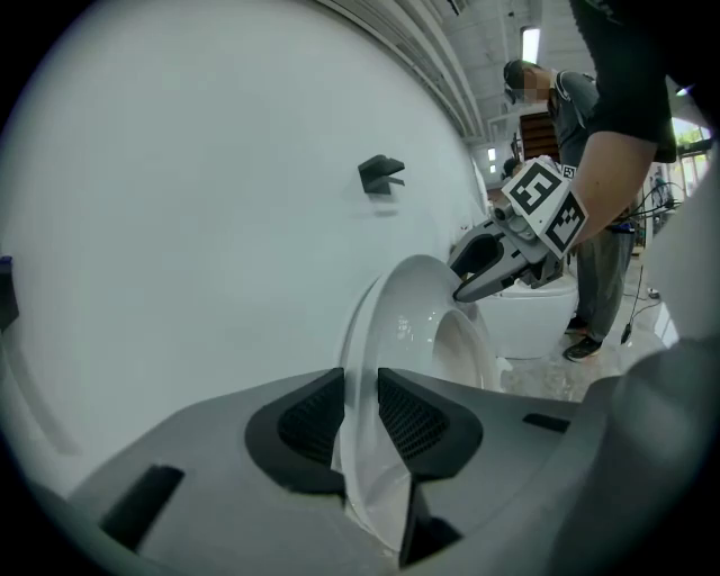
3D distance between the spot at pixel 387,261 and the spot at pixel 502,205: 0.461 metres
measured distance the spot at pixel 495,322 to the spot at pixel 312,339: 0.944 metres
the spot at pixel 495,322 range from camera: 0.779 metres
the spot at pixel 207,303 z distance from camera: 0.243 metres
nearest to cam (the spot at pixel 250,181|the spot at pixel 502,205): the spot at pixel 502,205
